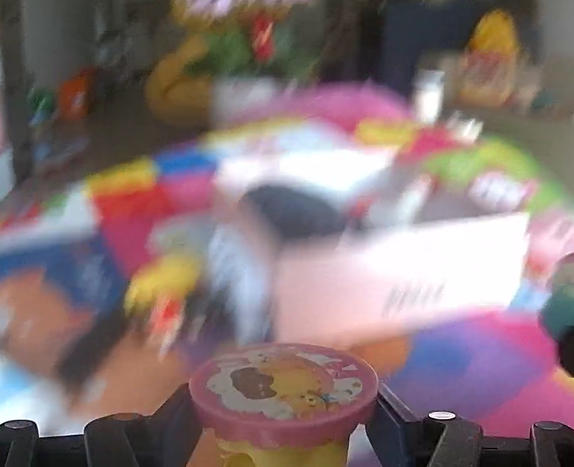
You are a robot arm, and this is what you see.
Depth to pixel (x=392, y=332), please. (in meters) Reply in plain English.
Answer:
The depth is 0.32 m.
Along the viewing direction, how far away is pixel (x=452, y=69), in meters? Reply in plain English.
Answer:
Estimated at 2.09 m.
I'd like the distance from the camera to pixel (x=441, y=322). (in meters) Reply in plain English.
Answer:
Its depth is about 0.33 m.
How much distance separates the camera from pixel (x=109, y=7), in meters? Reply in plain English.
Answer:
Looks like 5.06 m.
Based on this photo, what's the distance between pixel (x=109, y=7) and pixel (x=538, y=152), in meters? Reply in plain English.
Answer:
5.22 m or so.
Pixel (x=442, y=69) farther than pixel (x=538, y=152) by, in meters? Reply in plain English.
Answer:
Depth difference is 0.73 m.
How far is pixel (x=8, y=280) from me, looking through this camera, in meters? Reply in plain English.
Answer:
0.38 m or so.
